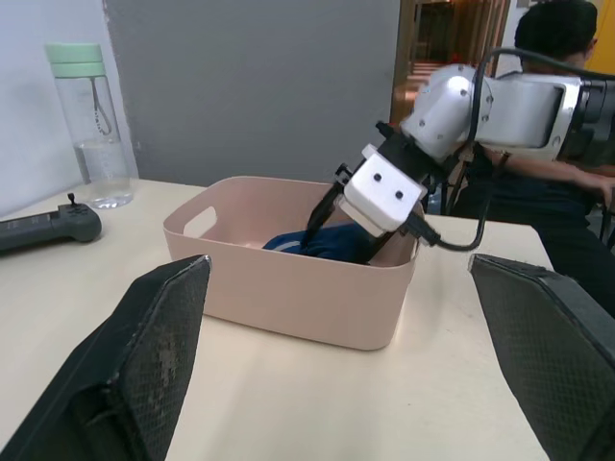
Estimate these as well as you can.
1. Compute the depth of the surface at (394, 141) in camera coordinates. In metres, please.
approx. 0.305 m
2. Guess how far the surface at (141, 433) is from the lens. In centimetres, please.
approx. 6.1 cm
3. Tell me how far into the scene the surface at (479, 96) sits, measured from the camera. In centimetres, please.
approx. 28.4 cm
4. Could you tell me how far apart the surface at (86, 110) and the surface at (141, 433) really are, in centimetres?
approx. 68.5 cm
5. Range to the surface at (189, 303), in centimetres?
approx. 8.5 cm
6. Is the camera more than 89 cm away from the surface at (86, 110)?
no
